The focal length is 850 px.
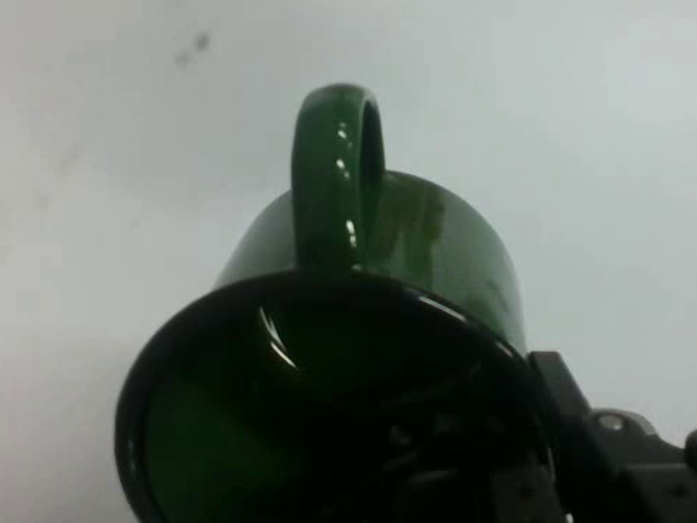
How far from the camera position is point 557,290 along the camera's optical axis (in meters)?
0.39

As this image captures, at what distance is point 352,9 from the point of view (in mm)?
396

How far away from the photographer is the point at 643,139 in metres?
0.40

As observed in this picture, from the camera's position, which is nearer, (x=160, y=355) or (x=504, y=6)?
(x=160, y=355)

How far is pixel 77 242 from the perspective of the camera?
0.38 meters

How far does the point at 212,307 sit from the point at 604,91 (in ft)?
1.01

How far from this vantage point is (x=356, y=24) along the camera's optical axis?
39.6 centimetres

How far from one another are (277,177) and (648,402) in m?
0.20

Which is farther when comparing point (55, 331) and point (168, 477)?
point (55, 331)

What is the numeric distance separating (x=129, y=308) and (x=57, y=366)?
0.126 feet

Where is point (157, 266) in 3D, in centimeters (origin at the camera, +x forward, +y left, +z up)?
(38.5, 8.5, -0.2)

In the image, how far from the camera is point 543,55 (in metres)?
0.40

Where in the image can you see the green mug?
(393, 245)

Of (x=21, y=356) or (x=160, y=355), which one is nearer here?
(x=160, y=355)

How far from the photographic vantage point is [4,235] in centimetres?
38.1

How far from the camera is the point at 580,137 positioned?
39.7cm

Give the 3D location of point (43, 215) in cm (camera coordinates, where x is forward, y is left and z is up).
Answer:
(38.3, 13.4, 2.0)

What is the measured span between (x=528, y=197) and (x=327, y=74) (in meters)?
0.11
